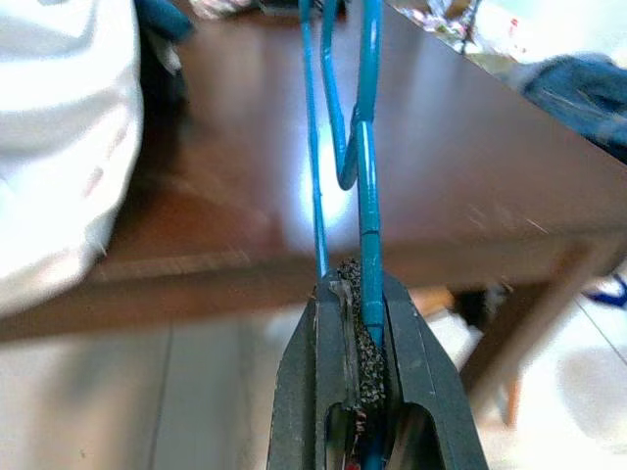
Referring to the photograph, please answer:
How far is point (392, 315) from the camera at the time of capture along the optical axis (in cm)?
8.4

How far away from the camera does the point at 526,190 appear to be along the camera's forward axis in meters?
0.32

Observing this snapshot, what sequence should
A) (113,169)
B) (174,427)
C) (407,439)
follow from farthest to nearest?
(174,427)
(113,169)
(407,439)

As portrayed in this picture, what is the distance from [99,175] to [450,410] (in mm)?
200

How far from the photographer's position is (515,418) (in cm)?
88.2

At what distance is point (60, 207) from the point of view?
7.38 inches

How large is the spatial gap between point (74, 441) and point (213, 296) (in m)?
0.87

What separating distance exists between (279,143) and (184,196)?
4.04 inches

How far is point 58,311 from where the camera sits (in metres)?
0.21

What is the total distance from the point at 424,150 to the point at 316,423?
315 millimetres

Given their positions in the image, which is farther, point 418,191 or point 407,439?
point 418,191

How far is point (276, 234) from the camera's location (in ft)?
0.79

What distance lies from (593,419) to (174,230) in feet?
3.67

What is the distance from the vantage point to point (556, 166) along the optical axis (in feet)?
1.16

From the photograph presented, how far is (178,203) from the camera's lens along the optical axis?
0.826ft

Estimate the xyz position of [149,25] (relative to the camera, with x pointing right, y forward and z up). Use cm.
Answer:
(-11.2, 26.5, 14.0)

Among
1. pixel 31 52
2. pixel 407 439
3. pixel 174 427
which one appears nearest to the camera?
pixel 407 439

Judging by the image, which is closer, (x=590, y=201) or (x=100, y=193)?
(x=100, y=193)

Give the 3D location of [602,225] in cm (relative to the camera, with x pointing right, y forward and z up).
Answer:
(21.6, 29.5, 0.5)

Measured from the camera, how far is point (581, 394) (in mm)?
978

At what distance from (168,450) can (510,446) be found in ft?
2.41

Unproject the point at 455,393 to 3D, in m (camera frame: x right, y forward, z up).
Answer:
(0.025, 0.069, -0.028)

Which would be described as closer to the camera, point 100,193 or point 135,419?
point 100,193
